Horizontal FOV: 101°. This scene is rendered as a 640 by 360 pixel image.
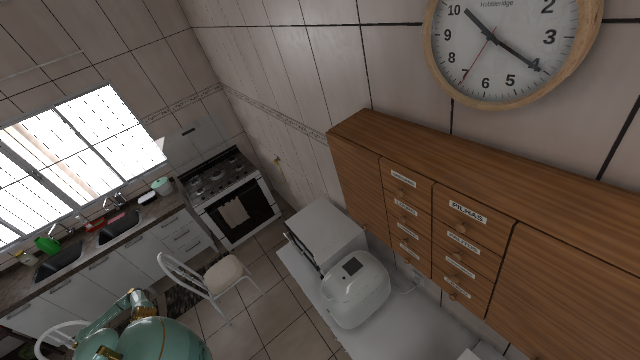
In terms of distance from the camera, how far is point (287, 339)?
2.290 m

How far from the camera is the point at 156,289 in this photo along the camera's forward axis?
121.48 inches

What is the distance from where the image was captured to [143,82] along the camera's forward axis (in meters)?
2.533

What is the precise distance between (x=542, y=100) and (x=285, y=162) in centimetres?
211.6

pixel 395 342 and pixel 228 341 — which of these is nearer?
pixel 395 342

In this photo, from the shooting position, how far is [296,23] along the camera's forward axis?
3.552 ft

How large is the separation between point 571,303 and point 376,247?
1297 mm

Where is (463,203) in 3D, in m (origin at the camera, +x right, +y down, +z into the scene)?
(0.315, 0.052, 0.582)

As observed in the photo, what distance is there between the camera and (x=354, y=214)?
1175mm

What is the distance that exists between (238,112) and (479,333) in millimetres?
2829

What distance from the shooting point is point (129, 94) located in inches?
98.84

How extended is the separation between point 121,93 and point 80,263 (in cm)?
158.5

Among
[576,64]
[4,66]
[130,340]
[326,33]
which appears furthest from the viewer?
[4,66]

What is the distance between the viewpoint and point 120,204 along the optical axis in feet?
9.186

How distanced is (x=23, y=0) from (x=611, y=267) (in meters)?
3.365

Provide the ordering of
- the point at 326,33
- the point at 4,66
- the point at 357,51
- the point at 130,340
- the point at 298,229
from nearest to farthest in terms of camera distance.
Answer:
the point at 357,51 → the point at 326,33 → the point at 130,340 → the point at 298,229 → the point at 4,66

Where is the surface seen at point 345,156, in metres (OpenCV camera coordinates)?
(0.089, -0.082, 0.928)

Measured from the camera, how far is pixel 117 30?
2.284 metres

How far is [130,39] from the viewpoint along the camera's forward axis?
235.4 centimetres

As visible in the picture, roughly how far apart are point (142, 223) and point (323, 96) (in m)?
2.348

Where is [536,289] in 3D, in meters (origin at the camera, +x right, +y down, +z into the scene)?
(0.448, 0.226, 0.547)

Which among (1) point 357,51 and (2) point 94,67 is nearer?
(1) point 357,51

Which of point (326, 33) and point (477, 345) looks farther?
point (477, 345)
